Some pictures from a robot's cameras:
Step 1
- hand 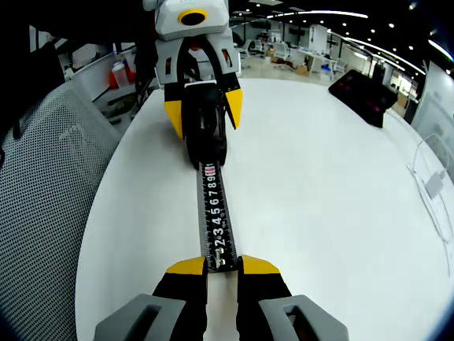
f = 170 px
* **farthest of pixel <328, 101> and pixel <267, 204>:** pixel <328, 101>
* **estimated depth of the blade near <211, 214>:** 14 centimeters
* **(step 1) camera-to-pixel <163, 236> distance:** 14 centimeters
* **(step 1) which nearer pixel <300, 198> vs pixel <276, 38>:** pixel <300, 198>
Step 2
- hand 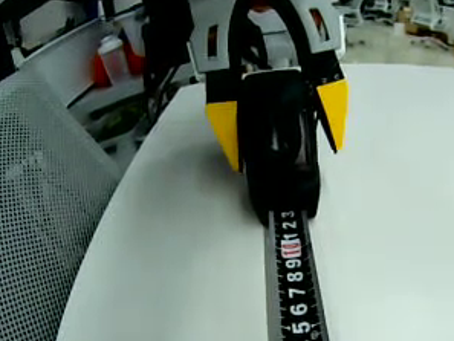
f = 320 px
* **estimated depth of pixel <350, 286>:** 16 centimeters
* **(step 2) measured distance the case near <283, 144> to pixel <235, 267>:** 8 centimeters
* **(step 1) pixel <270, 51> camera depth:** 333 centimeters
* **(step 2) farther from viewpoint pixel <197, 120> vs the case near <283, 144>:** pixel <197, 120>
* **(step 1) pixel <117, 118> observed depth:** 120 centimeters
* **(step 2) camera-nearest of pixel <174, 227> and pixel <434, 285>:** pixel <434, 285>
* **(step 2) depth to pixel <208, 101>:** 22 centimeters
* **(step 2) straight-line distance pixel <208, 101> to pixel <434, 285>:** 18 centimeters
